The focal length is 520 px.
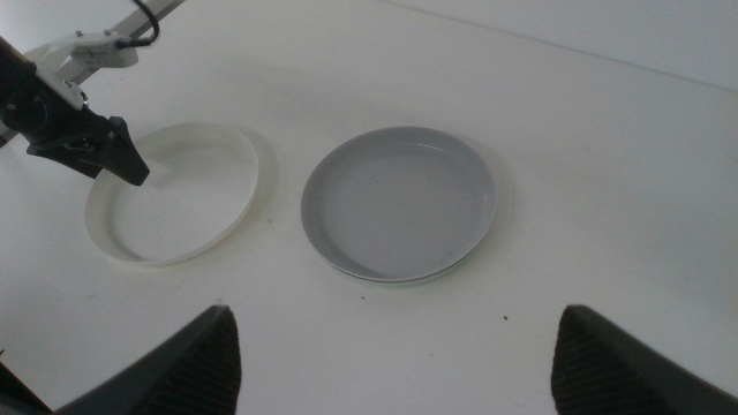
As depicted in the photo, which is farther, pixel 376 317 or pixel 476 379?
pixel 376 317

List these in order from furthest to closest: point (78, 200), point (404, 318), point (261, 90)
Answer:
1. point (261, 90)
2. point (78, 200)
3. point (404, 318)

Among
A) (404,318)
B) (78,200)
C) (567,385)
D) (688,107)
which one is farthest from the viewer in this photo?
(78,200)

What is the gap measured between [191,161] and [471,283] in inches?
13.31

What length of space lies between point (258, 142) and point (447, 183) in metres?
0.222

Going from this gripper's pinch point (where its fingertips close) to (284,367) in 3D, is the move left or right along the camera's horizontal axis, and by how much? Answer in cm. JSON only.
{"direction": "left", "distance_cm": 7.8}

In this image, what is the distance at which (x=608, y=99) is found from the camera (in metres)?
0.550

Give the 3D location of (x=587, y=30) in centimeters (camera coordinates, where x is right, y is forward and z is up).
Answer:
(23.8, 57.3, 19.2)

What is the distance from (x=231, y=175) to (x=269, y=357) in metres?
0.215

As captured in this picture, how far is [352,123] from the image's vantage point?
23.09 inches

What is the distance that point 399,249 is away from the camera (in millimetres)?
484

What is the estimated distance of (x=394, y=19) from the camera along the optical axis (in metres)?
0.678

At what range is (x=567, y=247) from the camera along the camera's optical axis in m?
0.465

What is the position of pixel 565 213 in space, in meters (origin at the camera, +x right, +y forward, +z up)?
(0.182, 0.485, -0.007)

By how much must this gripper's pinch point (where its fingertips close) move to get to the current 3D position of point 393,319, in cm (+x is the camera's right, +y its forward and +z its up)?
(1.4, 32.9, -6.6)

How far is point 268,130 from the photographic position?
23.61 inches

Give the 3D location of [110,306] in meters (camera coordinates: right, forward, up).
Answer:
(-0.246, 0.499, -0.095)

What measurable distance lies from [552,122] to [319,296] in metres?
0.299

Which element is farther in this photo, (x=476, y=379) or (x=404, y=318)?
(x=404, y=318)

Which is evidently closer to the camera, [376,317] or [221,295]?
[376,317]

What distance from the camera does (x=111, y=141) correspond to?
50.0 centimetres

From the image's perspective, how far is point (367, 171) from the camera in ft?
1.781

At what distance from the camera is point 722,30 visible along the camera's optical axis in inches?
19.76

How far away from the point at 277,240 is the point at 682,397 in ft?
1.493

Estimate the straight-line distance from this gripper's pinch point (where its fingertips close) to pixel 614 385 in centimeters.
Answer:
4.5

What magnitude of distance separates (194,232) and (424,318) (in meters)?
0.252

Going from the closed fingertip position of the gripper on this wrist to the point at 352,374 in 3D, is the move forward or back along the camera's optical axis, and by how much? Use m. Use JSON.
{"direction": "forward", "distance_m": 0.308}
